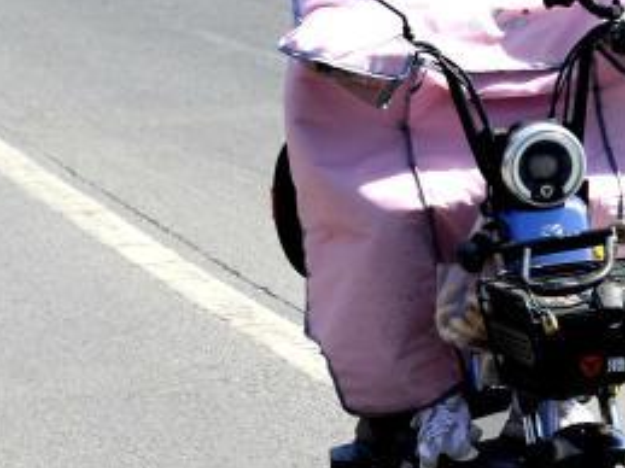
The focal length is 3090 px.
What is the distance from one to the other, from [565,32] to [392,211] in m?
0.51

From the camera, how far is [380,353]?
19.6 ft

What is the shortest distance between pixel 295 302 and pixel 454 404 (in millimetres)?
3171

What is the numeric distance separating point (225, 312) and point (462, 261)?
3407 millimetres

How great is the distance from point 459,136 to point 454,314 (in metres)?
0.41

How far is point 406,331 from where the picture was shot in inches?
234

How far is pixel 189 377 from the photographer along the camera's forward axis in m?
8.23

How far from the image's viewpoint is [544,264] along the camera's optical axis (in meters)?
5.51

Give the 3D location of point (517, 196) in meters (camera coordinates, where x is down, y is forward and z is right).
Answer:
(-0.07, 5.56, 0.37)

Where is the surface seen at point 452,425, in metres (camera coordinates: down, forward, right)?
(0.37, 5.91, 0.27)

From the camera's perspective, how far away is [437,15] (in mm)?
6015

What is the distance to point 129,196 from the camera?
36.2 feet

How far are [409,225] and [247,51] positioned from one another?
885cm

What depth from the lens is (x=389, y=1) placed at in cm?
606

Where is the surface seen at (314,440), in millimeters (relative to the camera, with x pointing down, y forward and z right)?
(500, 7510, 6)

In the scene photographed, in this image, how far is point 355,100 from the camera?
6.00 m

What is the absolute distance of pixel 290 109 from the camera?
5957mm
